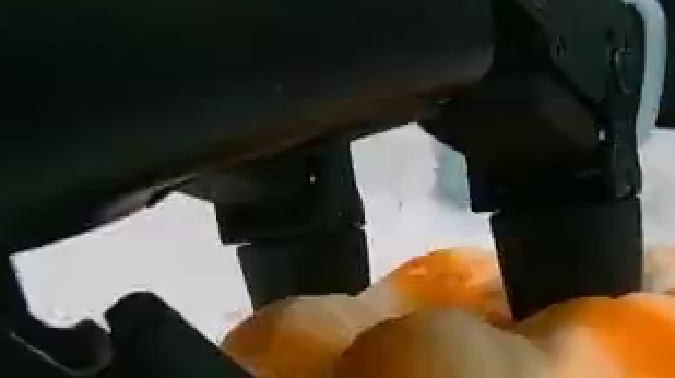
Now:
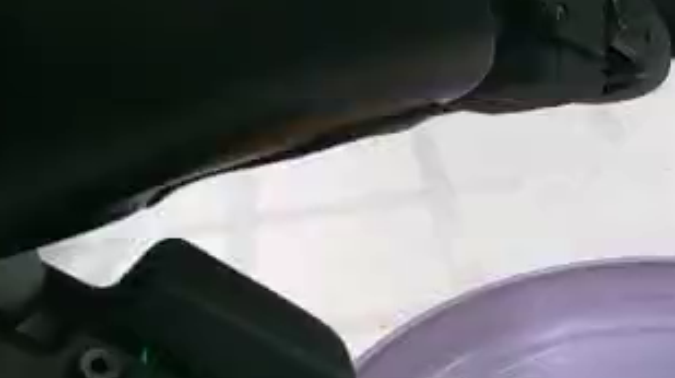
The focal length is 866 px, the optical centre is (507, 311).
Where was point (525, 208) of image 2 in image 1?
out of view
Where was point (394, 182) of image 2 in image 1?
out of view
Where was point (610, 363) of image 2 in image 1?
out of view
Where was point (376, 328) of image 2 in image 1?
out of view
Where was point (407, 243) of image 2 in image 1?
out of view
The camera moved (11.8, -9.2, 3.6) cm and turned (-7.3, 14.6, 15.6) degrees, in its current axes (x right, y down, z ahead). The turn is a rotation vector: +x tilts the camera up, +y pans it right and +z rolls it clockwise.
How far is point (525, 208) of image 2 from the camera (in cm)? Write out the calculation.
Same point in image 1: out of view, so can't triangulate
Depth by eye ≈ 38.5 cm
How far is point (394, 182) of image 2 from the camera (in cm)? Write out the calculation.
Same point in image 1: out of view, so can't triangulate
Depth by eye ≈ 41.3 cm
